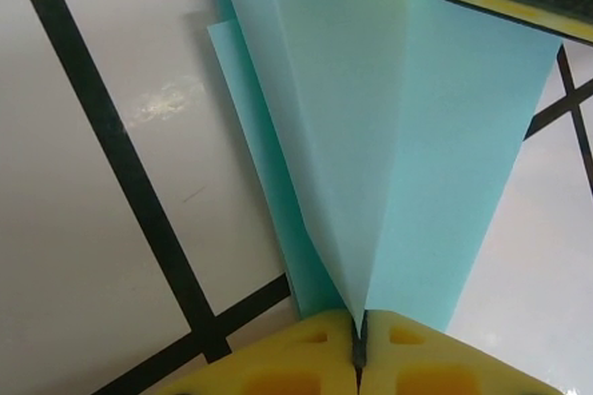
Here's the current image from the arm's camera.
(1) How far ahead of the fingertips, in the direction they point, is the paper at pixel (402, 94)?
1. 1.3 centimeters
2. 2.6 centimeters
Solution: 2. 2.6 centimeters
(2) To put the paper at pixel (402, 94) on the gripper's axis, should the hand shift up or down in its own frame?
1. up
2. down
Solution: 1. up
